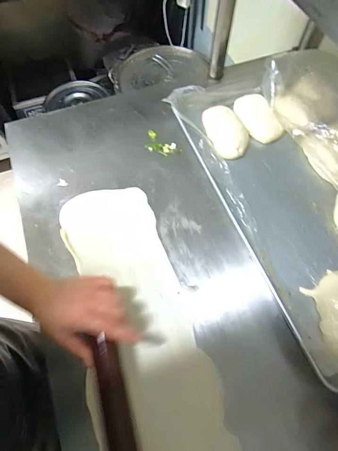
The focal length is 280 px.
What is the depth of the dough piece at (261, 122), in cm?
60.6
